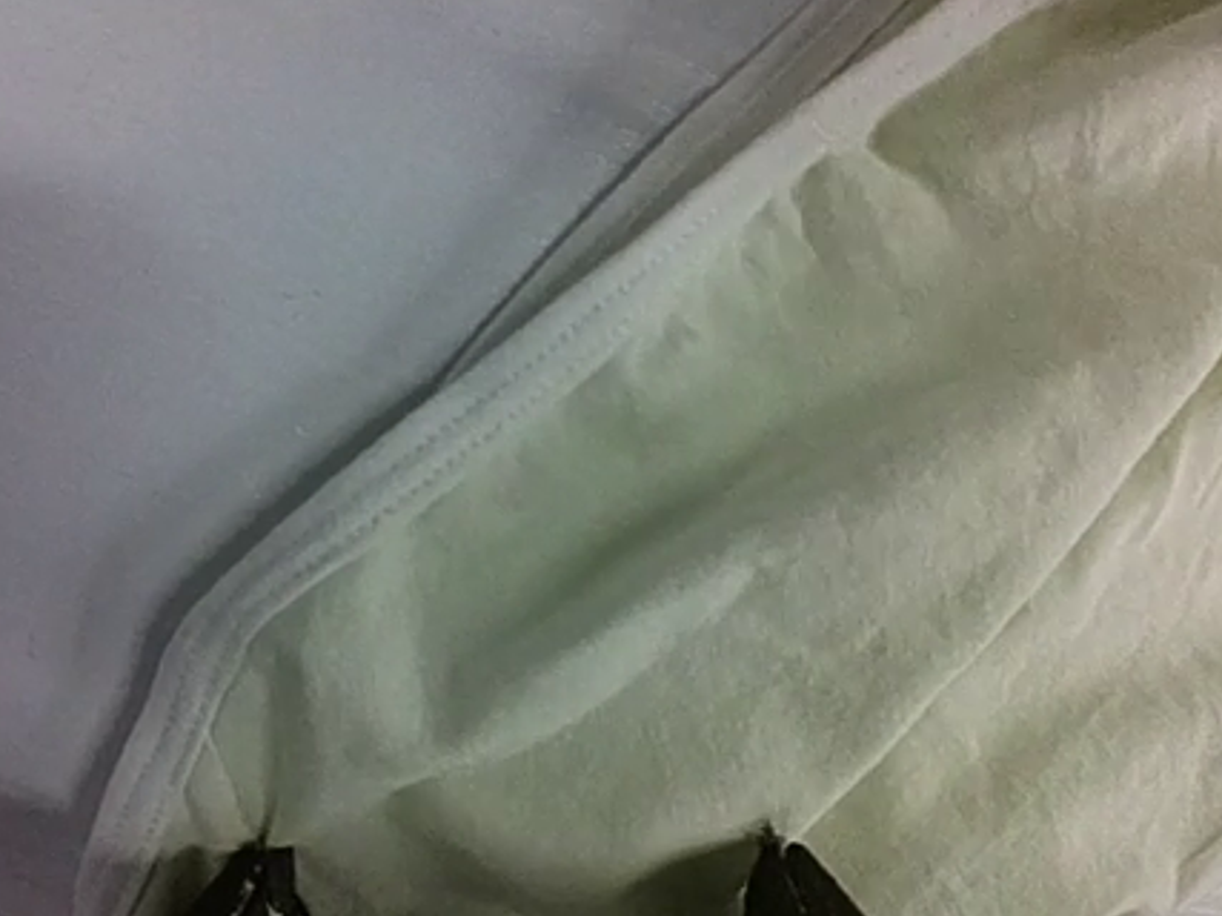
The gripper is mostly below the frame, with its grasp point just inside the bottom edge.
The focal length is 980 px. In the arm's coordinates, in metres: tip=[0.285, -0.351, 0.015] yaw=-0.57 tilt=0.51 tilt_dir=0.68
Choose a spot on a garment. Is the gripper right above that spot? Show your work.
Garment: pixel (945, 496)
Spot straight below the gripper: (520, 903)
Error right in the image ~ 0.043 m
Error up in the image ~ 0.043 m
Image right, in the arm's axes = (cos(yaw), sin(yaw)) = (cos(-0.57), sin(-0.57)) = (0.842, -0.540)
Image up, in the arm's axes = (-sin(yaw), cos(yaw)) = (0.540, 0.842)
Move = error right * image right + error up * image up = 0.043 * (0.842, -0.540) + 0.043 * (0.540, 0.842) = (0.059, 0.013) m
Target = tip + move = (0.285, -0.351) + (0.059, 0.013) = (0.344, -0.338) m
Distance to move = sqrt(0.059**2 + 0.013**2) = 0.060 m
Lined up (within 0.02 m)? 0.060 >= 0.02, so no
